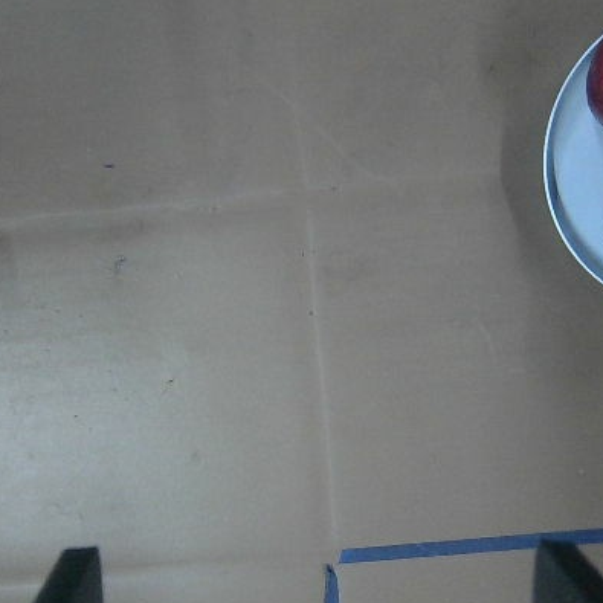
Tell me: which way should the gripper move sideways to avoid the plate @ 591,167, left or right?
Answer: left
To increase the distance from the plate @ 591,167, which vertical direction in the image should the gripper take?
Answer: down
